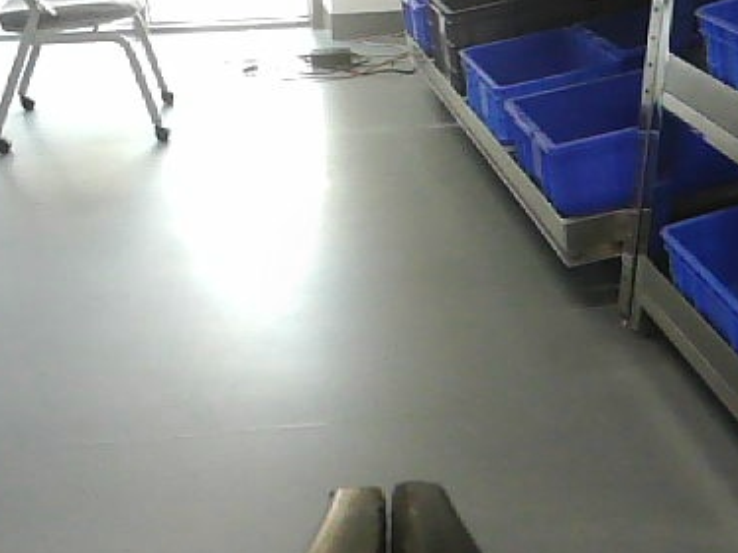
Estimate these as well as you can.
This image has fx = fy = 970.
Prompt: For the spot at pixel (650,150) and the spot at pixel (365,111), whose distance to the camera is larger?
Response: the spot at pixel (365,111)

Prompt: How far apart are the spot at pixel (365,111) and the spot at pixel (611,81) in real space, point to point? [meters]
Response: about 1.36 m

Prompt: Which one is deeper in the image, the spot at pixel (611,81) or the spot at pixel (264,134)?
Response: the spot at pixel (264,134)

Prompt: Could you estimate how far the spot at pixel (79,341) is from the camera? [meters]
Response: about 2.12 m

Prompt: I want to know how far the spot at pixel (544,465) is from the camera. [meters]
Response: about 1.65 m

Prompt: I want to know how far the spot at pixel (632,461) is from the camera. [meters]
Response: about 1.64 m

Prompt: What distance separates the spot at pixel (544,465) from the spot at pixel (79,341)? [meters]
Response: about 1.05 m

